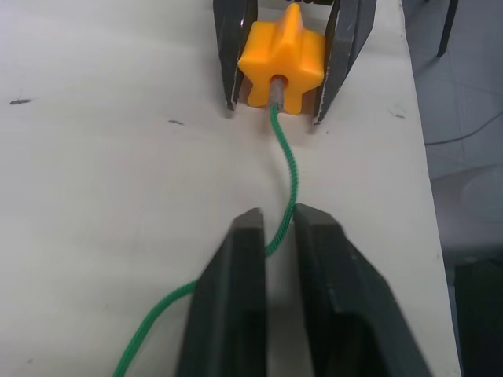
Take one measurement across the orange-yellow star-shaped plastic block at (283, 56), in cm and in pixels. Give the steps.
Physical size: about 3.0 cm
Edge pixels: (244, 49), (323, 64)
Size in pixels = sqrt((323 - 244)^2 + (64 - 49)^2) = 80 px
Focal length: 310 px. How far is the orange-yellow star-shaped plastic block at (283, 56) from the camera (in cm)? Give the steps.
Depth = focal length * physical size / size in pixels = 310 * 3.0 / 80 = 11.6 cm
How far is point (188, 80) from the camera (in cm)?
13.7
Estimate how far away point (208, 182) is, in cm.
11.1
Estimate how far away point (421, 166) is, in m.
0.122
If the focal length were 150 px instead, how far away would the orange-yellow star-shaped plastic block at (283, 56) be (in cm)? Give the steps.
Depth = focal length * physical size / size in pixels = 150 * 3.0 / 80 = 5.6 cm
